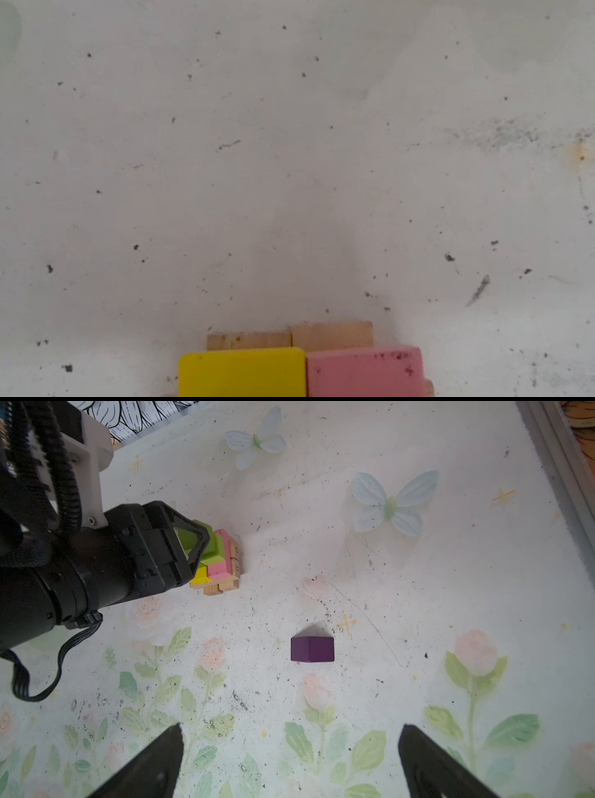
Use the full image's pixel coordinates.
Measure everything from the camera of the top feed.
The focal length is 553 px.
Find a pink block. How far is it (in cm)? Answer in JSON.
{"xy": [367, 384], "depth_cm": 13.1}
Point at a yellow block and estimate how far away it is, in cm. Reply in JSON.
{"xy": [244, 384], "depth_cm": 12.8}
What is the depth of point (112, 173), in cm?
17.6
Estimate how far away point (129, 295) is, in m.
0.172
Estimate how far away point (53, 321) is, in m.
0.168
